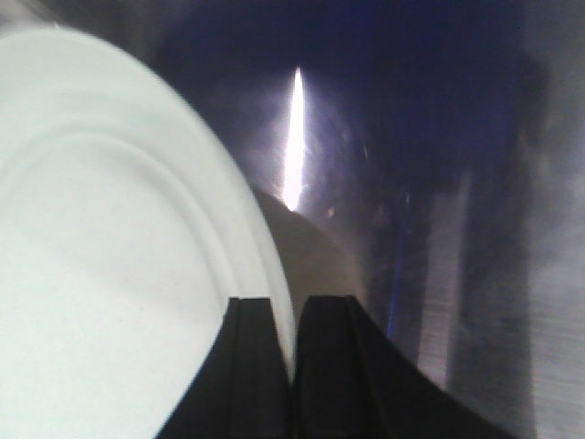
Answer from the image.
What's the depth of the spot at <134, 327> in this frame, in mm?
I'd say 167 mm.
Range to the plate at <109, 256>, in mm?
Around 161 mm.
Between the spot at <544, 61> and the spot at <167, 170>, what's closest to the camera?
The spot at <167, 170> sits closer.
